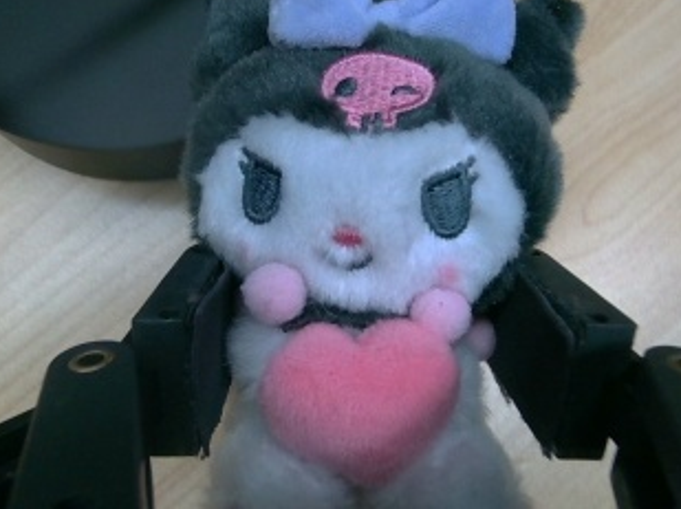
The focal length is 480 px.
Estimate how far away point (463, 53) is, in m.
0.071
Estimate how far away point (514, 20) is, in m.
0.078
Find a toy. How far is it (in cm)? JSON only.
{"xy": [371, 168], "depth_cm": 6.6}
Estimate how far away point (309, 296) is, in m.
0.071
